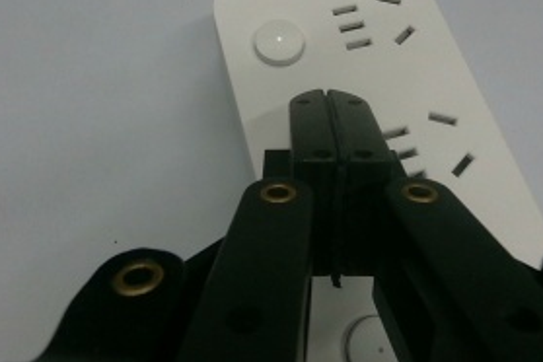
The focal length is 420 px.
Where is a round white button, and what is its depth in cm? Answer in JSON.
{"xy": [279, 37], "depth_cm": 12.6}
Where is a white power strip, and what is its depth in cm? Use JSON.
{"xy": [331, 24], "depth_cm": 13.0}
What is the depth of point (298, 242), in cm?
6.4
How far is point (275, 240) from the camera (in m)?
0.064
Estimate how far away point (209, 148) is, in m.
0.145
